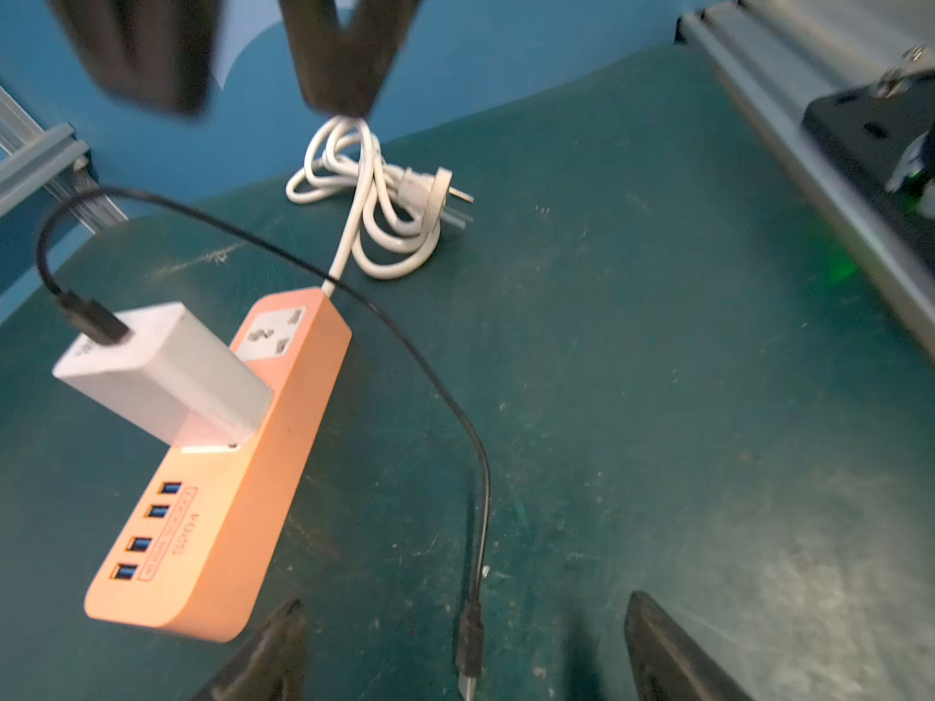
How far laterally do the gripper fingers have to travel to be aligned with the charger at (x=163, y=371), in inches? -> left by 3.9
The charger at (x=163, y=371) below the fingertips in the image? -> no
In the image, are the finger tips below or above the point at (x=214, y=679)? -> above
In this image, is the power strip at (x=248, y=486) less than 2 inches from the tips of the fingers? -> no
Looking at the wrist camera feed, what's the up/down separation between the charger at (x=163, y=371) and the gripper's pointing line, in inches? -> up by 1.2
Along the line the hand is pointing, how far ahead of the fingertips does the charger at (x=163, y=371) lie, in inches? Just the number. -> 2.2
